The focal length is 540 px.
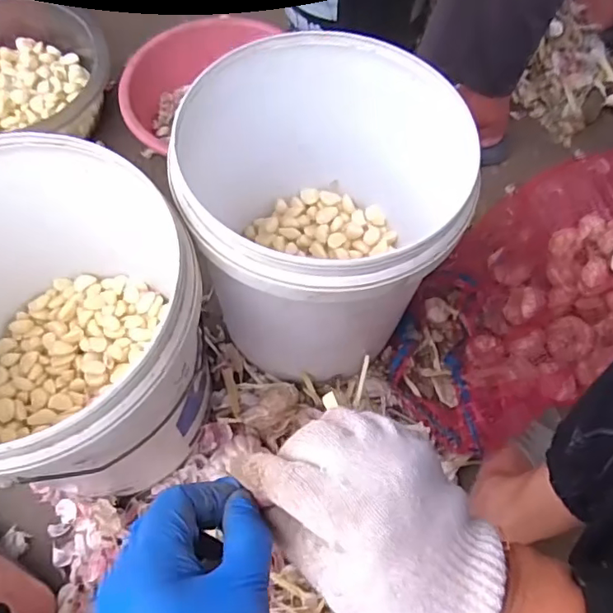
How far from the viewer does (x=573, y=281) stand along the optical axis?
2.663 ft

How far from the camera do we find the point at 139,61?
92.3cm

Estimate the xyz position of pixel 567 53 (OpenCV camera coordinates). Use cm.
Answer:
(46.1, -44.8, 95.6)

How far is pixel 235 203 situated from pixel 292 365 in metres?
0.245

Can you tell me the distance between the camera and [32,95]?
3.000 ft

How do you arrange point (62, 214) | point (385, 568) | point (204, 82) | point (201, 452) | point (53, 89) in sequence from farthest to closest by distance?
point (53, 89)
point (201, 452)
point (62, 214)
point (204, 82)
point (385, 568)

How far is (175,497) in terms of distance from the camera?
0.277 metres

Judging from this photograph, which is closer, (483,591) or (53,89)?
(483,591)

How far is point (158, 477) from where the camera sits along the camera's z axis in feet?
2.307

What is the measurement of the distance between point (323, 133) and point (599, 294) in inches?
17.95

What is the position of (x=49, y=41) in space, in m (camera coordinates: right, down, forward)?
(-0.468, -0.481, 0.982)

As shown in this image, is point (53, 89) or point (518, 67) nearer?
point (518, 67)

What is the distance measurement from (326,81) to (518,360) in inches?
17.98

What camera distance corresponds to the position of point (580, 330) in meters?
0.787

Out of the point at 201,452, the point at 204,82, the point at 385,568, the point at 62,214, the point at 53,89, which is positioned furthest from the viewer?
the point at 53,89

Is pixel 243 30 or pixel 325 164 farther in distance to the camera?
pixel 243 30

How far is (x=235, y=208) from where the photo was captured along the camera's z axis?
0.777 meters

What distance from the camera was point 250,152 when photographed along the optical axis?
0.698 metres

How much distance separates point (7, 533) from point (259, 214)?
1.759 feet

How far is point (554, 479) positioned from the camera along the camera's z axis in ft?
1.757

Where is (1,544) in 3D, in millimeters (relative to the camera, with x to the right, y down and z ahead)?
(-382, 297, 676)

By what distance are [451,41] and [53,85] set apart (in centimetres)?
66.6

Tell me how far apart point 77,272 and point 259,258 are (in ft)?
1.118
